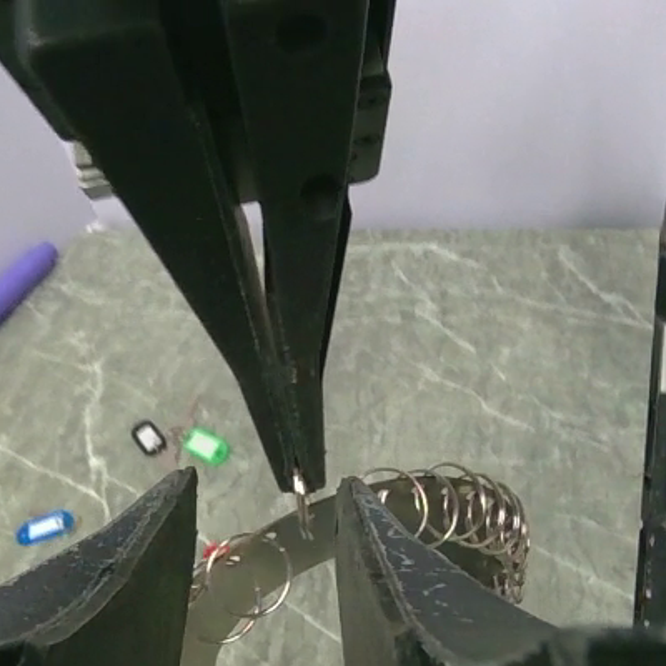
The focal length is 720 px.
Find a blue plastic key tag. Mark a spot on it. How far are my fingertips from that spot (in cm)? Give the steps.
Where the fingertips would meet: at (265, 488), depth ~ 14.9 cm
Blue plastic key tag: at (44, 526), depth ~ 58.1 cm
Ahead = object depth - fingertip depth = 58.1 - 14.9 = 43.2 cm
Right of the fingertips ~ -19.7 cm
Down from the fingertips ~ 8.2 cm
Total distance = sqrt(ahead**2 + right**2 + down**2) = sqrt(43.2**2 + (-19.7)**2 + 8.2**2) = 48.2 cm
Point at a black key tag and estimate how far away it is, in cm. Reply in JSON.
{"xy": [147, 437], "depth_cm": 63.2}
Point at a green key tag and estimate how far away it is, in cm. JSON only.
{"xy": [203, 443], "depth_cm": 60.6}
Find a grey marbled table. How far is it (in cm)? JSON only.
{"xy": [523, 333], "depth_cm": 62.0}
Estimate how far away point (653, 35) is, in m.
0.604
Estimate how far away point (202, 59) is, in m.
0.117
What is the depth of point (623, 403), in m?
0.540
